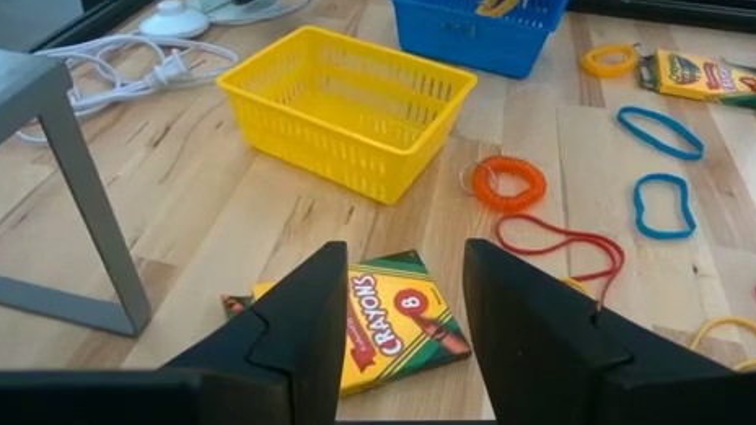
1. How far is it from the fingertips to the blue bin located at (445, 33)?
approx. 41.4cm
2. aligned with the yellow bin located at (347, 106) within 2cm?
no
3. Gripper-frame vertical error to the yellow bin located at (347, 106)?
4.4cm down
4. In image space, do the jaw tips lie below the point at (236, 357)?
no
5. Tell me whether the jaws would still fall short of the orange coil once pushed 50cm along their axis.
no
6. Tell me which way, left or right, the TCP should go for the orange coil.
right
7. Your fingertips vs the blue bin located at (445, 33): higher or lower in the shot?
lower
